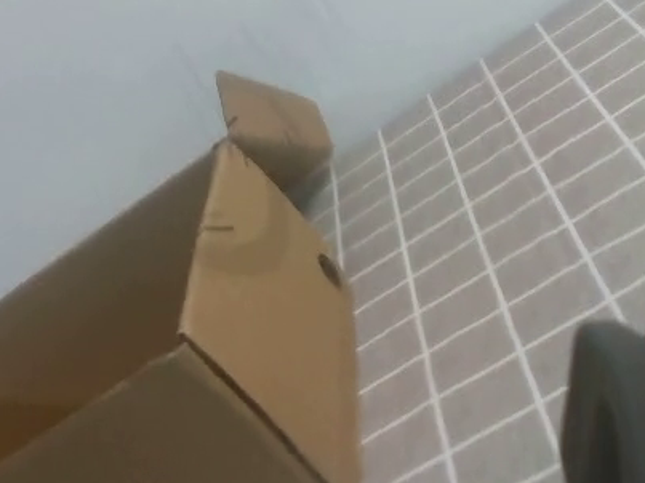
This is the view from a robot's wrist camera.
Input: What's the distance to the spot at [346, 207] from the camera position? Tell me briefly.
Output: 71.7 cm, roughly.
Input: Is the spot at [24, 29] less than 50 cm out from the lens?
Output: No
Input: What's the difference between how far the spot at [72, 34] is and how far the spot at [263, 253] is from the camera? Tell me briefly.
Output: Approximately 22.0 cm.
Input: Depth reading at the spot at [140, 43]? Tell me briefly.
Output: Close to 74.6 cm.
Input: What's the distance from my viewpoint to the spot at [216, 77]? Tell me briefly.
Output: 69.8 cm.
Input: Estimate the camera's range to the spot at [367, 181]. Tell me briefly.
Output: 72.7 cm from the camera.
